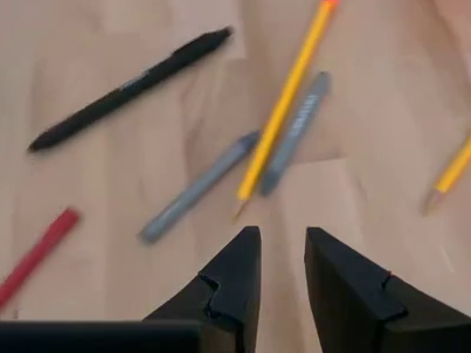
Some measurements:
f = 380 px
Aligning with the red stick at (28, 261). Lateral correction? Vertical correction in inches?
left 5.0, down 2.2

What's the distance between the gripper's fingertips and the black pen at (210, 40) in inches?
6.9

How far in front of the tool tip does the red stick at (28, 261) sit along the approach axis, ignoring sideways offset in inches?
2.9

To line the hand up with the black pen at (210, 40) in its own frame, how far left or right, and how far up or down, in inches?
left 1.5, up 2.0

